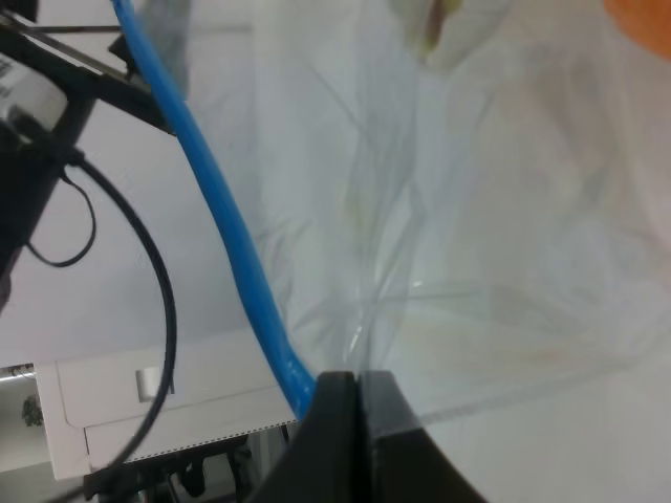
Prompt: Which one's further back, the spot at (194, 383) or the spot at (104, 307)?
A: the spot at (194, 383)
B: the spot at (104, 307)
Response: A: the spot at (194, 383)

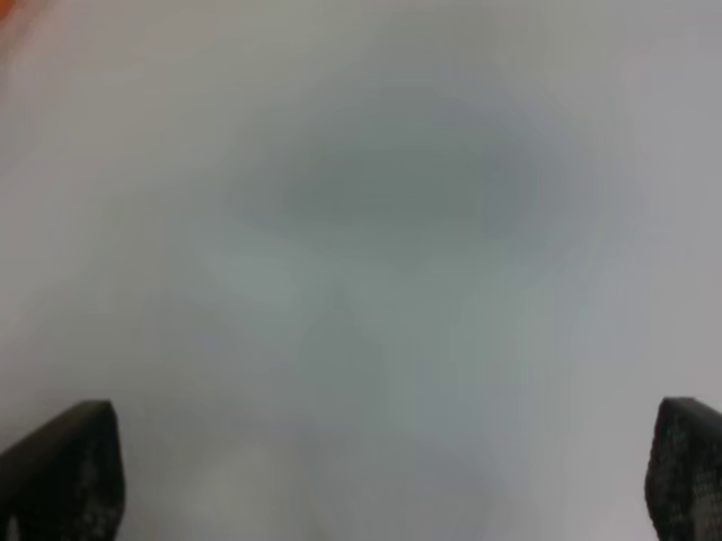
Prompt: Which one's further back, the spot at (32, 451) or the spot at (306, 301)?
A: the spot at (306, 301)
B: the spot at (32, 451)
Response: A: the spot at (306, 301)

